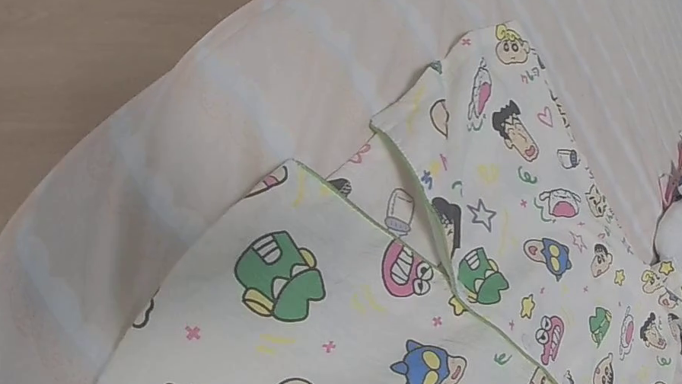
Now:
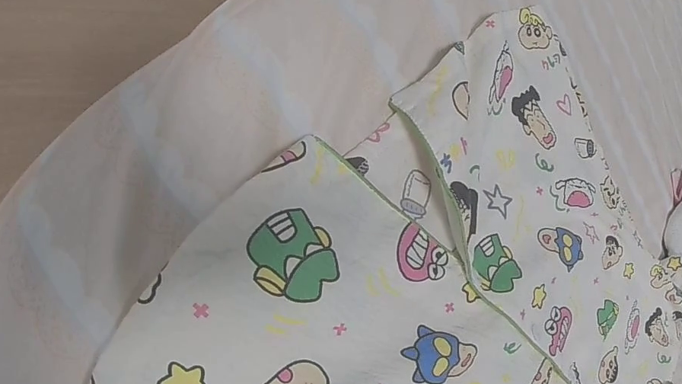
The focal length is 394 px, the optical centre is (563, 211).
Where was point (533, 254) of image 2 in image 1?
[520, 266]
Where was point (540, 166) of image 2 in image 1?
[523, 178]
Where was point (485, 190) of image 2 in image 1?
[468, 205]
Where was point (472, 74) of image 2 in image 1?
[450, 91]
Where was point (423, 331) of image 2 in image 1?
[411, 346]
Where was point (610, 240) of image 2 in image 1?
[599, 248]
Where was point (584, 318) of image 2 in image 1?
[575, 326]
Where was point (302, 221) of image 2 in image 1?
[287, 243]
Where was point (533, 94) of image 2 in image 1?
[513, 108]
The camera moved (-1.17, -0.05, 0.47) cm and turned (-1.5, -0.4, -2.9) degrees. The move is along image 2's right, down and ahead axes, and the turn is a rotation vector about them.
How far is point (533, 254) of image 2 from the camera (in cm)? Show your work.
Match in image 1: (520, 266)
Lens distortion: small
With the camera's turn undone = (520, 266) rotated by (1.5, 0.4, 2.9) degrees = (520, 253)
Parallax in x = 520 - 533 = -13 px
Pixels from centre = 520 - 563 = -43 px
Depth = (focal length * move right - pixels from centre * move ahead) / parallax = (394 * (-1.17) - (-43) * 0.47) / (-13) = (-460.98 - (-20.21)) / (-13) = -440.77 / (-13) = 33.9 cm
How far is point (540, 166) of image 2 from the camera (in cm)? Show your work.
Match in image 1: (523, 178)
Lens distortion: small
With the camera's turn undone = (523, 178) rotated by (1.5, 0.4, 2.9) degrees = (528, 166)
Parallax in x = 528 - 540 = -12 px
Pixels from centre = 528 - 563 = -35 px
Depth = (focal length * move right - pixels from centre * move ahead) / parallax = (394 * (-1.17) - (-35) * 0.47) / (-12) = (-460.98 - (-16.45)) / (-12) = -444.53 / (-12) = 37.0 cm
